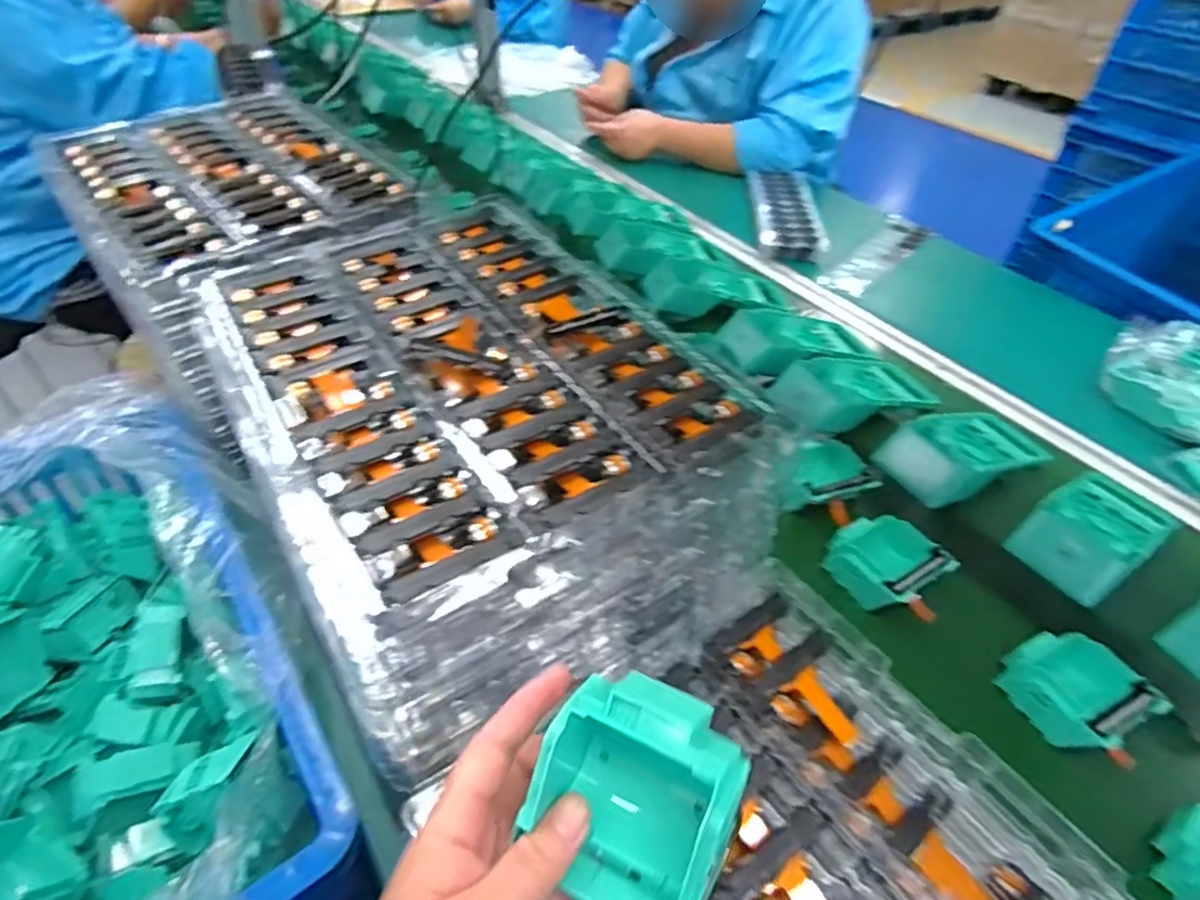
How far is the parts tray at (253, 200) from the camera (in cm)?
65.1
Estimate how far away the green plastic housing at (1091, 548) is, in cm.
60.9
